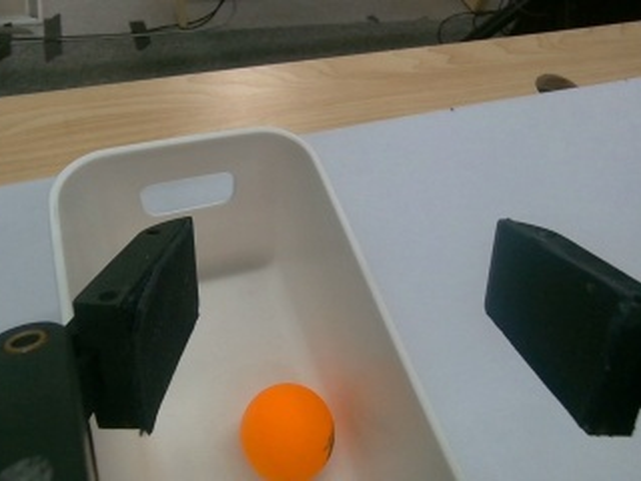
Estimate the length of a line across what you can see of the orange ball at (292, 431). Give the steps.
True size ~ 4.3 cm
Endpoints: (241, 431), (333, 431)
Size in the image = 333 - 241 = 92 px
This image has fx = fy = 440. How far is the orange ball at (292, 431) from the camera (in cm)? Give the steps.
Depth = focal length * true size / size in the image = 440 * 4.3 / 92 = 20.6 cm
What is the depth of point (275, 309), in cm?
24.5
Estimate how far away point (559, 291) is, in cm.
8.1
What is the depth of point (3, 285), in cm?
23.6
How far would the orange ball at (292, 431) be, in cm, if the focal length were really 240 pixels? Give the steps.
Depth = focal length * true size / size in the image = 240 * 4.3 / 92 = 11.2 cm
